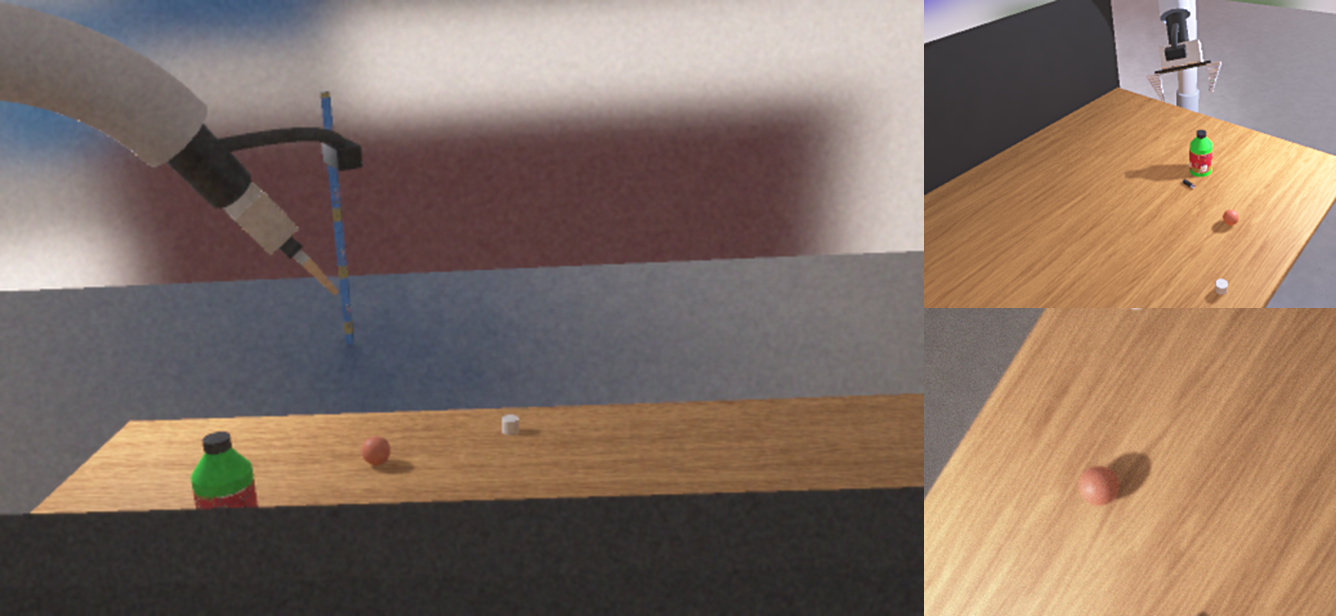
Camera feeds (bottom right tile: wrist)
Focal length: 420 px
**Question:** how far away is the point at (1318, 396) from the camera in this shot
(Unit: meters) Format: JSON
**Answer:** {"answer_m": 0.407}

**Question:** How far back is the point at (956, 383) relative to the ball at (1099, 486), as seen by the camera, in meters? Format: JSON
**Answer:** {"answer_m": 1.085}

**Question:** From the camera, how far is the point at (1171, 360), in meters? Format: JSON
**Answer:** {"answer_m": 0.453}

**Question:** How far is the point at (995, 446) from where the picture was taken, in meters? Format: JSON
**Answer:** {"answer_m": 0.484}

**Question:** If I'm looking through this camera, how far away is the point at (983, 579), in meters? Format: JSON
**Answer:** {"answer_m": 0.455}

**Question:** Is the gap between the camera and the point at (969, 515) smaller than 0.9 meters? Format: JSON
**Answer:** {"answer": true}

